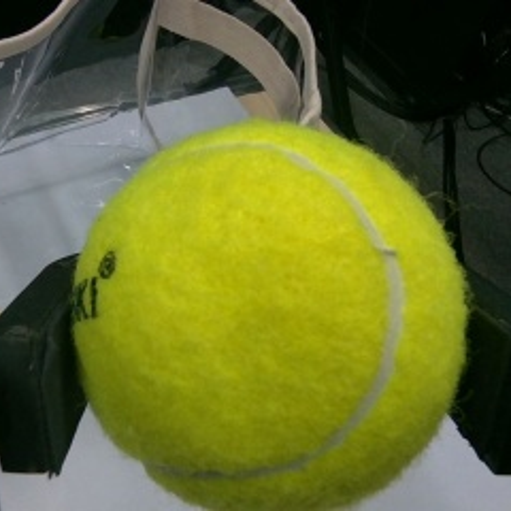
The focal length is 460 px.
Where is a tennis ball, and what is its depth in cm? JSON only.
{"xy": [269, 292], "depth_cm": 6.0}
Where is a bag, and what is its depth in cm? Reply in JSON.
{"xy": [67, 118], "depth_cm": 45.0}
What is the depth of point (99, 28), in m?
0.318
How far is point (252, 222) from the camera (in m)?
0.062
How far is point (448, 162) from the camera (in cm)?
147.9
